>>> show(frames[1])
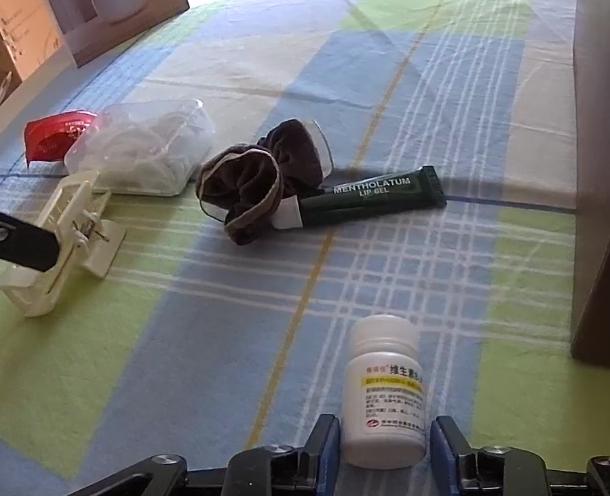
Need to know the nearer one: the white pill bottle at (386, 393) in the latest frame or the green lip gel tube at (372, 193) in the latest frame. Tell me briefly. It looks like the white pill bottle is nearer.
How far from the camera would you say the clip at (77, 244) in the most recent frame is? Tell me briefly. It's roughly 255 mm from the lens.
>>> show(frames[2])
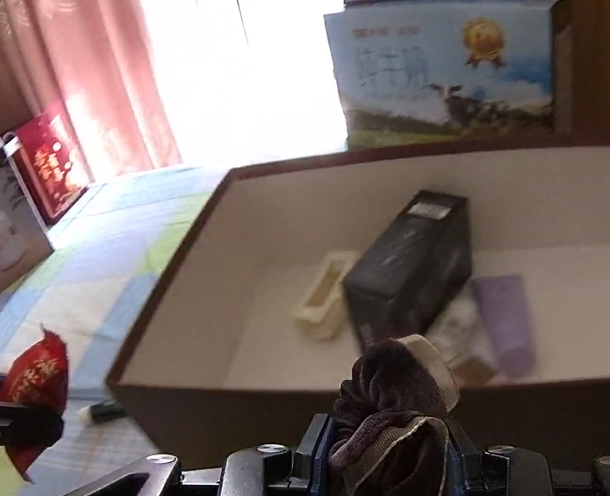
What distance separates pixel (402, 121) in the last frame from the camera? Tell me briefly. Approximately 606 mm.
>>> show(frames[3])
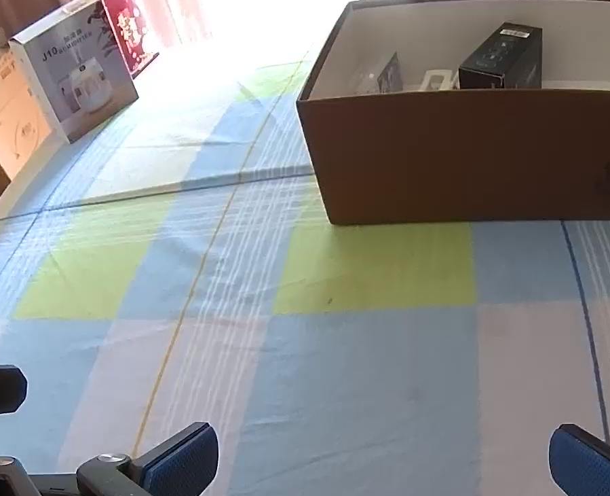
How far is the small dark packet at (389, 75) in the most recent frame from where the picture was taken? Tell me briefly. I'd say 530 mm.
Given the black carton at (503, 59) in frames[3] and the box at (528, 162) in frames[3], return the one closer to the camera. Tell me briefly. The box is the nearer one.
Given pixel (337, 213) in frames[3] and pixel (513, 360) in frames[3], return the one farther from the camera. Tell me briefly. Pixel (337, 213) in frames[3] is the more distant one.
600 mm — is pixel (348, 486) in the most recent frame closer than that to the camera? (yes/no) yes
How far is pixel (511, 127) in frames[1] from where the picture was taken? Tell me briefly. It's 268 mm away.
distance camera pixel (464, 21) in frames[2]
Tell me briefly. Approximately 495 mm.
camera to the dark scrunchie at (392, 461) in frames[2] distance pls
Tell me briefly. 105 mm.
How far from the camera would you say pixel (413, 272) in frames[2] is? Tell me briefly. Maybe 344 mm.
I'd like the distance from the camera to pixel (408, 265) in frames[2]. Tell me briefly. Approximately 349 mm.
